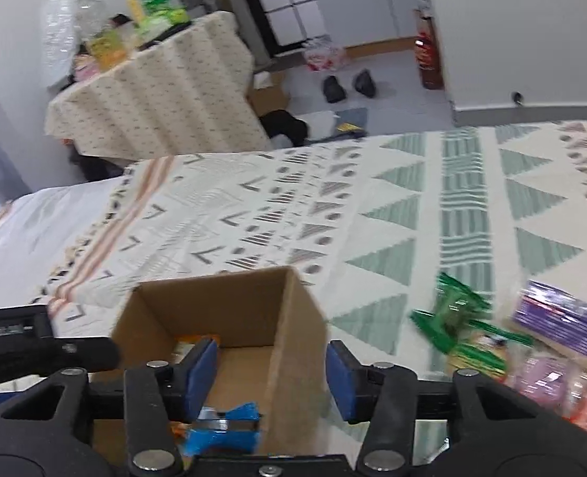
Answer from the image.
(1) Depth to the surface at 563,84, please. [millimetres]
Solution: roughly 1172 millimetres
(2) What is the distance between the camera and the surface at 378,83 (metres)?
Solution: roughly 2.012 metres
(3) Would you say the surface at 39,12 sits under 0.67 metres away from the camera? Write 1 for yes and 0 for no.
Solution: 0
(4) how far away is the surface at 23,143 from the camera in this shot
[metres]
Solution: roughly 1.423 metres
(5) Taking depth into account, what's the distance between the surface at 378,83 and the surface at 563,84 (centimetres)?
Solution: roughly 105.4 centimetres
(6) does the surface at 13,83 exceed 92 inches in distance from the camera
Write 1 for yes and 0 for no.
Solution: 0
